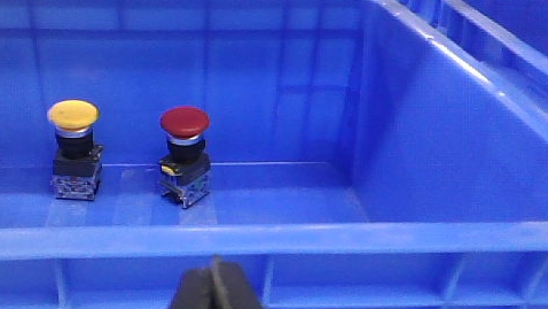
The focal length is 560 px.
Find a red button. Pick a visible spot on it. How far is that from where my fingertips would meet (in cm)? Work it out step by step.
Where the fingertips would meet: pixel (213, 308), depth ≈ 11.7 cm
Red button: pixel (184, 122), depth ≈ 42.0 cm
Forward = object depth - fingertip depth = 42.0 - 11.7 = 30.3 cm
Right of the fingertips ≈ -2.0 cm
Down from the fingertips ≈ -5.7 cm
Distance = √(forward² + right² + down²) = √(30.3² + (-2.0)² + (-5.7)²) = 30.9 cm
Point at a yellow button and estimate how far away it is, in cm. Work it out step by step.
Location: (73, 115)
Edges: (47, 115), (98, 115)
Apparent size = 98 - 47 = 51 px
Real size ≈ 3.7 cm
Depth = focal length × real size / apparent size = 560 × 3.7 / 51 = 40.6 cm
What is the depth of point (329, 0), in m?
0.434
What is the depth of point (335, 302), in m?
0.186
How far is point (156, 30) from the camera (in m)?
0.436
